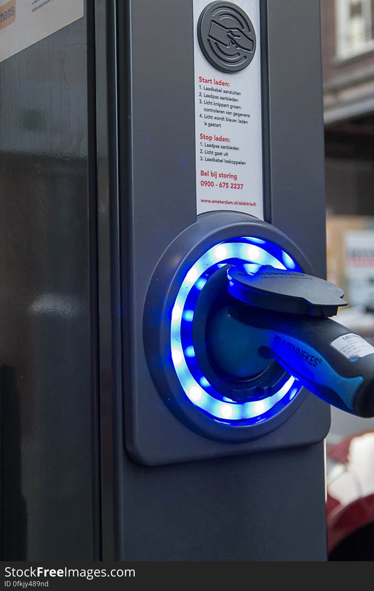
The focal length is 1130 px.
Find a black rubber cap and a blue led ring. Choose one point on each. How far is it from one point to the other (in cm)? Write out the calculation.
Black rubber cap: at (285, 292), depth ≈ 70.9 cm
Blue led ring: at (184, 313), depth ≈ 74.4 cm
Offset across the image ≈ 6.5 cm
Depth offset = 74.4 - 70.9 = 3.5 cm
Distance = √(offset across the image² + depth offset²) = √(6.5² + 3.5²) = 7.4 cm
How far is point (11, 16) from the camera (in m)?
0.86
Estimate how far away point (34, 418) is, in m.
0.82
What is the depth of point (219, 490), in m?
0.77
